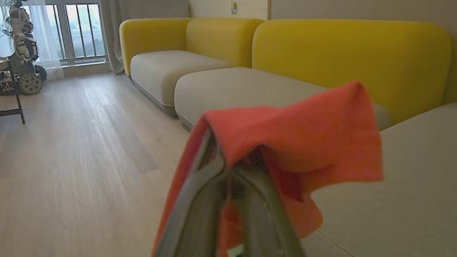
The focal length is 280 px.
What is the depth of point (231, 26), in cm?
223.1
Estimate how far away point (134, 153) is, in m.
1.534
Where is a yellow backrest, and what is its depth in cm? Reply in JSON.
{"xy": [392, 54], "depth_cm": 116.8}
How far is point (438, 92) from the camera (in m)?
1.198
